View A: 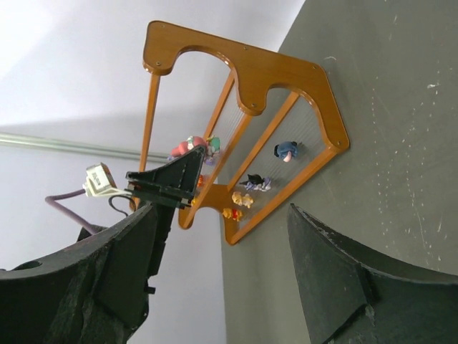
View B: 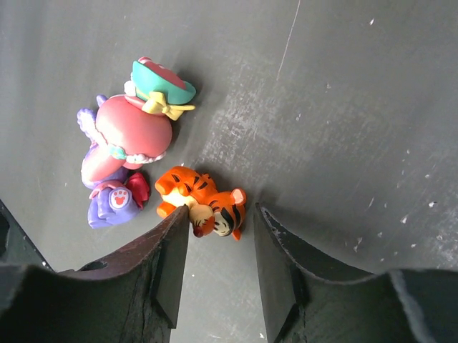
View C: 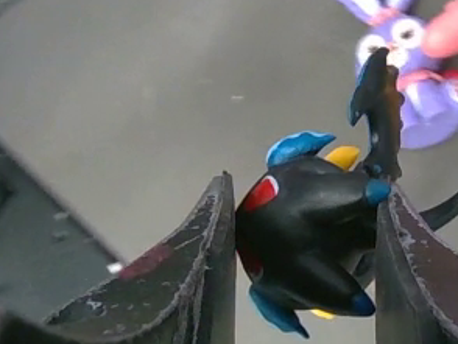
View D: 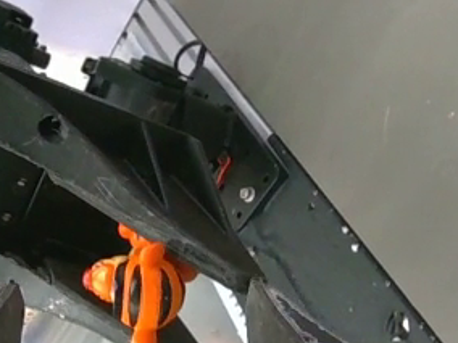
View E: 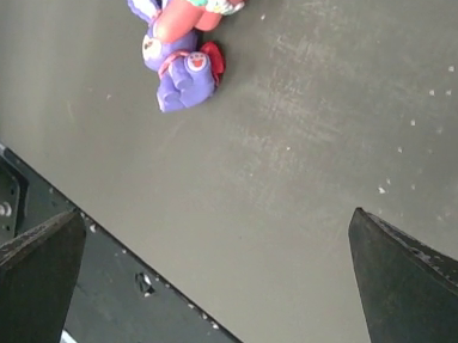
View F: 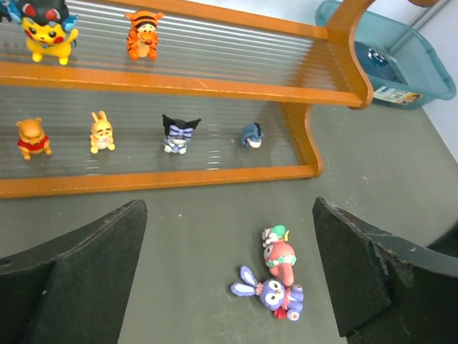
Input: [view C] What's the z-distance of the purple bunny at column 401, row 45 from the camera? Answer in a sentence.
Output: It's roughly 0.234 meters from the lens.
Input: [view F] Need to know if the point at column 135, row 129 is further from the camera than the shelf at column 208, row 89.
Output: Yes.
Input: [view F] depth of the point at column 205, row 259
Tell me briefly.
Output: Around 0.393 meters.
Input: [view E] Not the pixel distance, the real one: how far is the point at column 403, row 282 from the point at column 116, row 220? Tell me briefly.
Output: approx 0.282 meters
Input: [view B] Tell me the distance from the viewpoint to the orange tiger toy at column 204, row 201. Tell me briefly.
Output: 0.143 meters.
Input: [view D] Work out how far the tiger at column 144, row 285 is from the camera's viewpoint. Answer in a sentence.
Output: That's 0.180 meters.
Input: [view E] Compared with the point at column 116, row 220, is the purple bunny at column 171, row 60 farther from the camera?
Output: No.
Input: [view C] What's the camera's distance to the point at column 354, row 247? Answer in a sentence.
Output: Its depth is about 0.098 meters.
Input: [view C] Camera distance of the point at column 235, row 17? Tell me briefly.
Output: Somewhere near 0.306 meters.
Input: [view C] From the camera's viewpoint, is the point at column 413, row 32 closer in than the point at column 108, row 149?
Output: Yes.
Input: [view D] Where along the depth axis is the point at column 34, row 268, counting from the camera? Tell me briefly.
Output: Depth: 0.202 meters.
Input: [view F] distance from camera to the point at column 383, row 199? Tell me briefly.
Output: 0.572 meters, roughly.
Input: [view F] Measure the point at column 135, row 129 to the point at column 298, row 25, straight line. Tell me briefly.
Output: Close to 0.277 meters.
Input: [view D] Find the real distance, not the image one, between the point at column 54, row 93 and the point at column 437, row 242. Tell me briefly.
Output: Roughly 0.285 meters in a straight line.
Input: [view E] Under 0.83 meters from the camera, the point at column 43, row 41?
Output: Yes.
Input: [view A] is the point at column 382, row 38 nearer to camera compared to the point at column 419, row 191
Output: No.
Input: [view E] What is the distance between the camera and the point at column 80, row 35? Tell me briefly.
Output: Estimated at 0.352 meters.
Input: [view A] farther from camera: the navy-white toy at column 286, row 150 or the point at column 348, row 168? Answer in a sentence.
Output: The navy-white toy at column 286, row 150, it's more distant.
